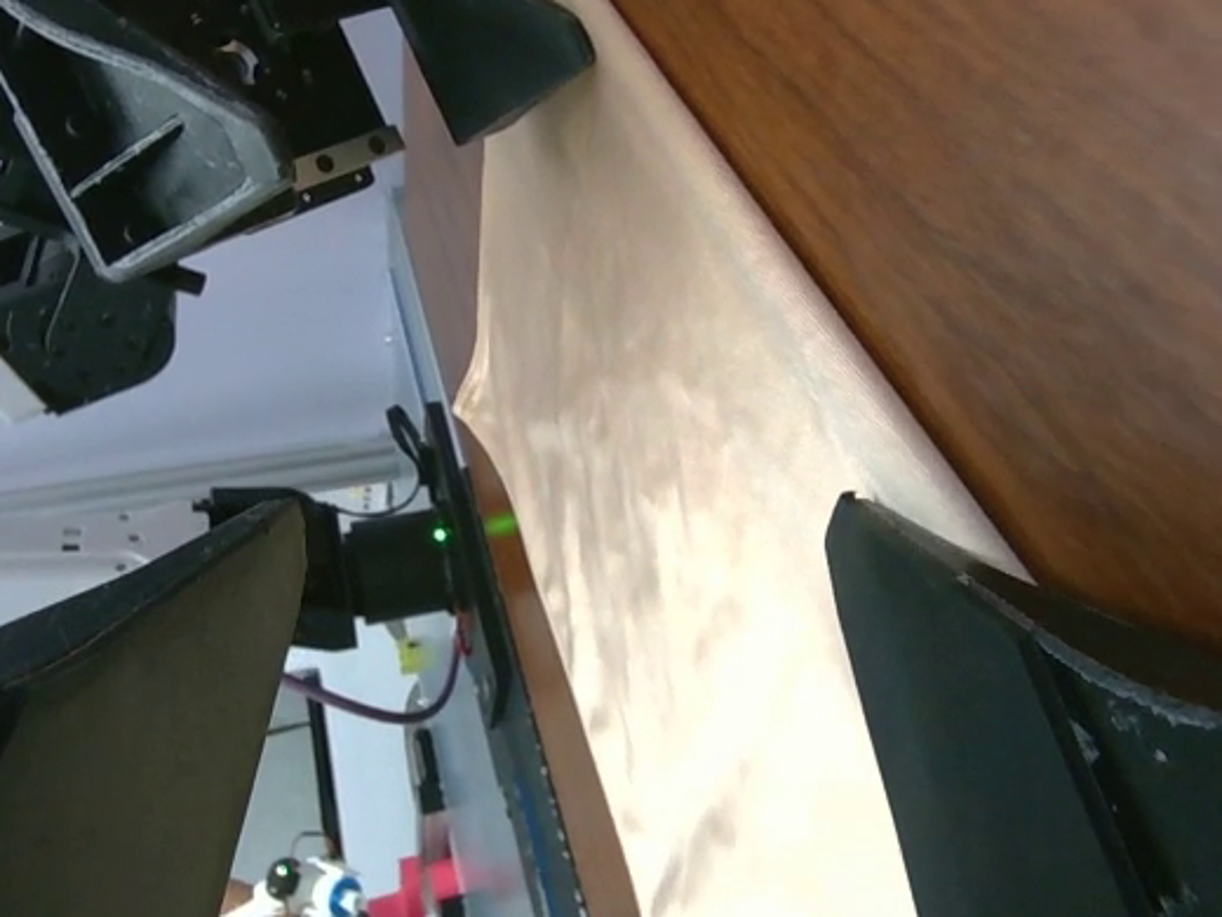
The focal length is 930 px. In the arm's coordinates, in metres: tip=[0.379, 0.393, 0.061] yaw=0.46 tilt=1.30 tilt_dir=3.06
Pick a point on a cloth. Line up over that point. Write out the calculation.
Cloth: pixel (673, 398)
Where the gripper would land: (820, 474)
Gap right in the image ≈ -0.066 m
Gap up in the image ≈ -0.009 m, after correcting for the viewing angle (in raw pixels, the point is above the landing spot)
Image right, in the arm's axes = (cos(yaw), sin(yaw)) = (cos(0.46), sin(0.46)) = (0.896, 0.444)
Image up, in the arm's axes = (-sin(yaw), cos(yaw)) = (-0.444, 0.896)
Move = gap right · image right + gap up · image up = -0.066 · (0.896, 0.444) + (-0.009) · (-0.444, 0.896) = (-0.055, -0.037) m
Goal = tip + move = (0.379, 0.393) + (-0.055, -0.037) = (0.324, 0.356) m
Distance to move = √((-0.055)² + (-0.037)²) = 0.066 m
Already lined up (within 0.02 m)? 0.066 ≥ 0.02, so no
